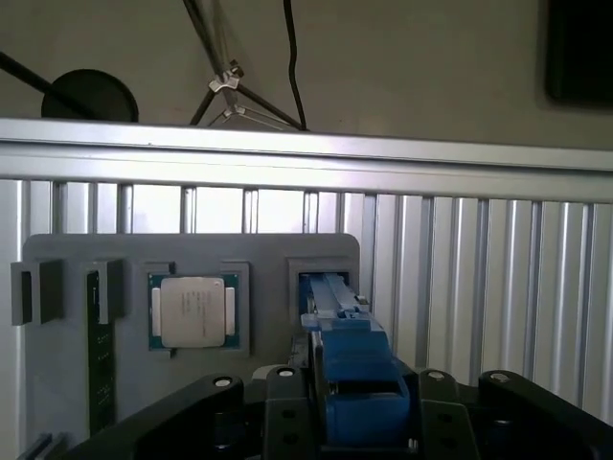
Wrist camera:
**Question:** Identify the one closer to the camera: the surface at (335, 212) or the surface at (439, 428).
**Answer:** The surface at (439, 428), it seems.

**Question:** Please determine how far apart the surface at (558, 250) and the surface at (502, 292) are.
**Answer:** Looks like 0.052 metres.

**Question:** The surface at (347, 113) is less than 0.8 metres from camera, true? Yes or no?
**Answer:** No

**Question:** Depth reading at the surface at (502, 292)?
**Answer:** Roughly 0.262 metres.

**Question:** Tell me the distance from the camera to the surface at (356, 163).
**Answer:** Around 0.252 metres.

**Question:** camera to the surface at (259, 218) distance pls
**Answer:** 0.244 metres from the camera.

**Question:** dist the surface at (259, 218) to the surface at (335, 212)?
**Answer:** Best guess: 0.051 metres.

